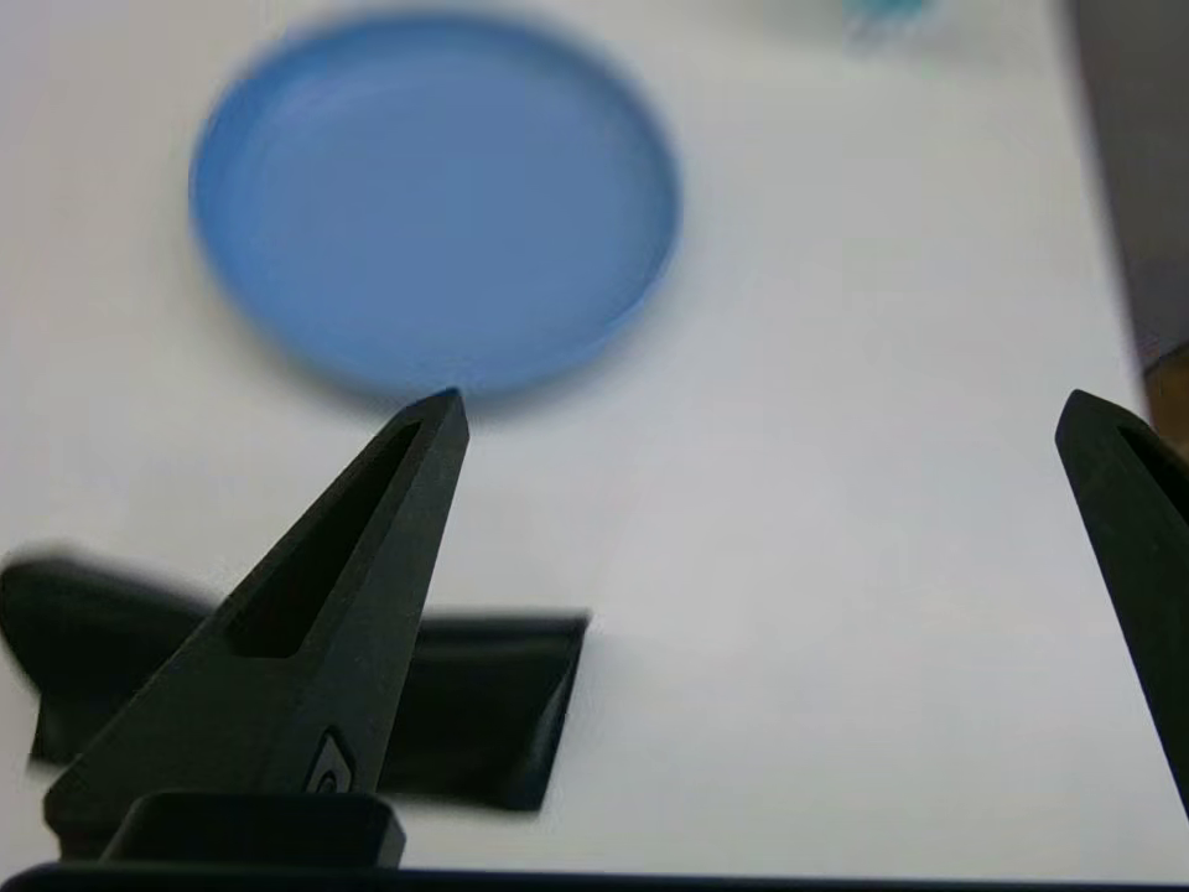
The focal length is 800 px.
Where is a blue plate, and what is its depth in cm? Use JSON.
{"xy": [435, 198], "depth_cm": 36.7}
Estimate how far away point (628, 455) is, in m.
0.34
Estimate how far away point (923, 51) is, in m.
0.48
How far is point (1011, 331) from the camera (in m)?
0.41
